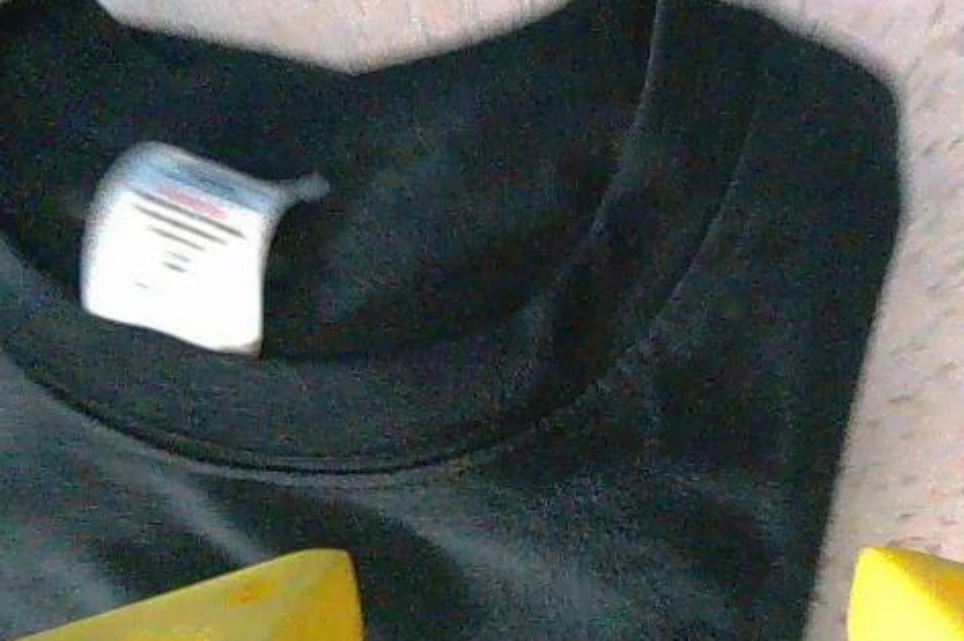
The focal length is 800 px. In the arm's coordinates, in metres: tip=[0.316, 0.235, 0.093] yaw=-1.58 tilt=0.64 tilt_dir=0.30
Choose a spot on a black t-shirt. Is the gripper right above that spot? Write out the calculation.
Black t-shirt: pixel (550, 386)
Going straight down, the gripper lands at: (659, 536)
Error right in the picture ≈ -0.017 m
Error up in the picture ≈ 0.026 m
Picture right, in the arm's axes = (cos(yaw), sin(yaw)) = (cos(-1.58), sin(-1.58)) = (-0.009, -1.000)
Picture up, in the arm's axes = (-sin(yaw), cos(yaw)) = (1.000, -0.009)
Move = error right * picture right + error up * picture up = -0.017 * (-0.009, -1.000) + 0.026 * (1.000, -0.009) = (0.026, 0.017) m
Goal = tip + move = (0.316, 0.235) + (0.026, 0.017) = (0.342, 0.252) m
Distance to move = sqrt(0.026^2 + 0.017^2) = 0.031 m
Lined up (within 0.02 m)? 0.031 >= 0.02, so no
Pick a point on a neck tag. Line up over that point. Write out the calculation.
Neck tag: pixel (182, 225)
Going straight down, the gripper lands at: (659, 536)
Error right in the picture ≈ -0.078 m
Error up in the picture ≈ 0.053 m
Picture right, in the arm's axes = (cos(yaw), sin(yaw)) = (cos(-1.58), sin(-1.58)) = (-0.009, -1.000)
Picture up, in the arm's axes = (-sin(yaw), cos(yaw)) = (1.000, -0.009)
Move = error right * picture right + error up * picture up = -0.078 * (-0.009, -1.000) + 0.053 * (1.000, -0.009) = (0.054, 0.078) m
Goal = tip + move = (0.316, 0.235) + (0.054, 0.078) = (0.370, 0.313) m
Distance to move = sqrt(0.054^2 + 0.078^2) = 0.095 m
Lined up before moving (within 0.02 m)? 0.095 >= 0.02, so no
